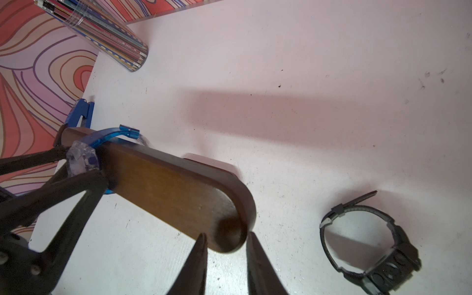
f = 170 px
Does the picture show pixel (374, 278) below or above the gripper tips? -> below
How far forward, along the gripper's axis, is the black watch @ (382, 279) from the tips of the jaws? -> 17 millimetres
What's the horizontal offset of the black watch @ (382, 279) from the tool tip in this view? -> 131 millimetres to the right
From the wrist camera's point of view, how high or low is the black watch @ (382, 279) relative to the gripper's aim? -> 68 millimetres down
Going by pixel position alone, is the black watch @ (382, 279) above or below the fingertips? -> below
